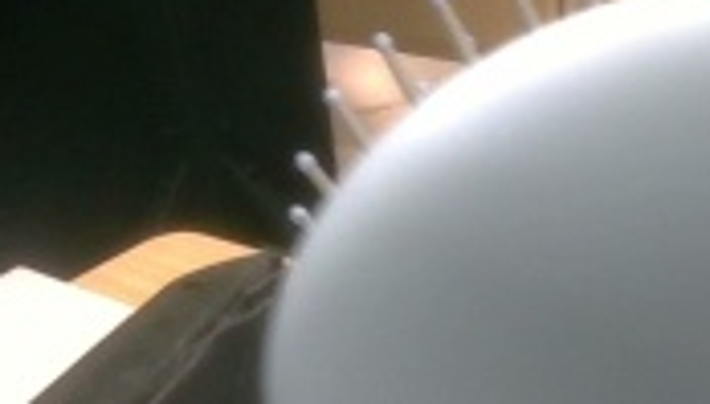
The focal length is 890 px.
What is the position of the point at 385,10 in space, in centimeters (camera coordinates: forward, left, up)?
(189.6, -7.2, 39.8)

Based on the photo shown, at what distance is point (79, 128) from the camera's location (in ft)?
4.645

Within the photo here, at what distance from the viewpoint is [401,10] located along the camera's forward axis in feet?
6.124

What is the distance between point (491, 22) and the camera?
1.742 m

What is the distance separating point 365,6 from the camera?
1.924m

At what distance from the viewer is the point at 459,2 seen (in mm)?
1773

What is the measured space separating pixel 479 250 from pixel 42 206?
1.407m

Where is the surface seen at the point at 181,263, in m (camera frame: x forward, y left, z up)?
(0.559, 0.098, -0.037)

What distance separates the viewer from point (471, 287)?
6.9 cm

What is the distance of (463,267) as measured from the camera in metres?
0.069

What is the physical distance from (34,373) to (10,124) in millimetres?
990

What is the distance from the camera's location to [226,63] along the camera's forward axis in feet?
4.745

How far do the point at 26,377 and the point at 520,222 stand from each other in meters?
0.410
